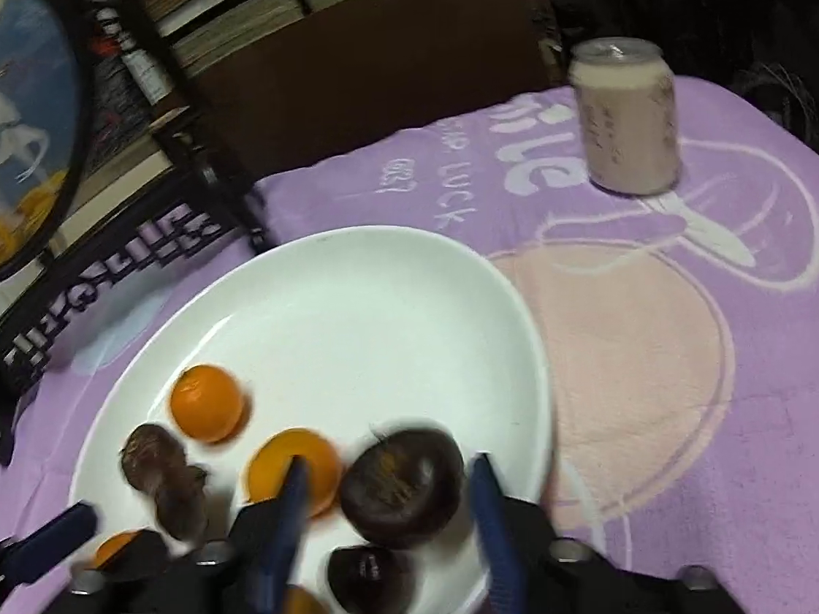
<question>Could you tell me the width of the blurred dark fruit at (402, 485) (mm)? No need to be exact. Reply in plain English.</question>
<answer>Side to side, the width of the blurred dark fruit at (402, 485) is about 44 millimetres.</answer>
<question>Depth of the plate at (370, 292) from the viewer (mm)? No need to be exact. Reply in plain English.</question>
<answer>Judging by eye, the plate at (370, 292) is 244 millimetres from the camera.</answer>
